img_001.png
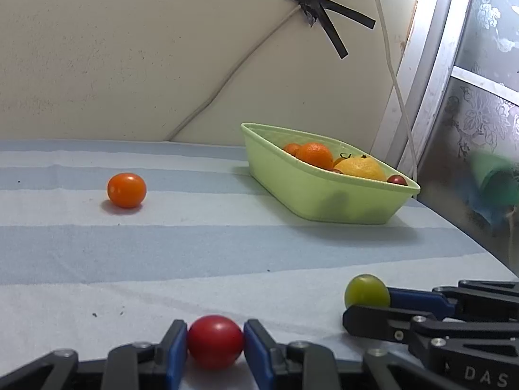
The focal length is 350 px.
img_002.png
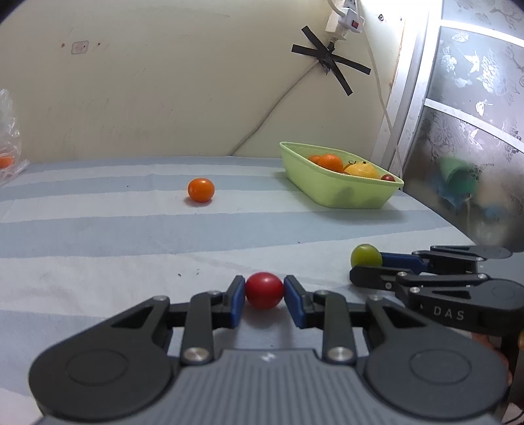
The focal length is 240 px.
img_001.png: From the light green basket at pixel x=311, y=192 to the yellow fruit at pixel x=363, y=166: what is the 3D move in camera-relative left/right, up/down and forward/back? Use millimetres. 68 millimetres right; 34 millimetres up; 32 millimetres forward
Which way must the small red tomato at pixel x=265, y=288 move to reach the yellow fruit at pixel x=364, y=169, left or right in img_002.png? Right
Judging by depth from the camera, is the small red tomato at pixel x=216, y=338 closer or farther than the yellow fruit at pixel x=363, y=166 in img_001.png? Closer
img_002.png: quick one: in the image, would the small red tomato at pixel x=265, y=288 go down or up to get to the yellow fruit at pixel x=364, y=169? Up
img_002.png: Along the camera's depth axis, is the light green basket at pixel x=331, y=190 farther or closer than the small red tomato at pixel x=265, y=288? Farther
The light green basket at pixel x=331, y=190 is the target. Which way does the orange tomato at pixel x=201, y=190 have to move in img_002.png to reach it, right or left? Right
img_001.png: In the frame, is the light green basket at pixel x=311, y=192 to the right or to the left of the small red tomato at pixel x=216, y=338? Right
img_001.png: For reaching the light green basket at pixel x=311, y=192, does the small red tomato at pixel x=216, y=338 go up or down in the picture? Up
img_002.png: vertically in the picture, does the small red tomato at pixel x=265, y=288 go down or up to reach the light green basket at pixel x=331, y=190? Up
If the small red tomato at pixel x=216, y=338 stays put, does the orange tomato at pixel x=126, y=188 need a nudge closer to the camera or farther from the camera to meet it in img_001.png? Closer
